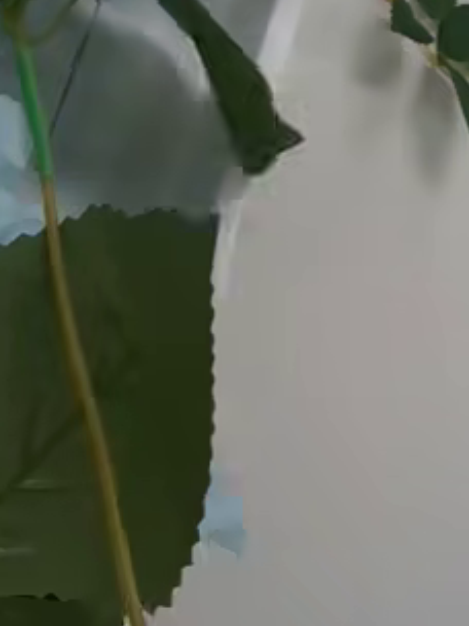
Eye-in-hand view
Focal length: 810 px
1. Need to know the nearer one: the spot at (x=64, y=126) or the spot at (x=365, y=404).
the spot at (x=64, y=126)
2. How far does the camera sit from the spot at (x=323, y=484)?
35.3 cm
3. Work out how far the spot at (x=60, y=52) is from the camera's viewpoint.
28.9 cm
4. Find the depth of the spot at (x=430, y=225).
39.4 cm
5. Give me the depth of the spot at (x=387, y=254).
37.9 cm
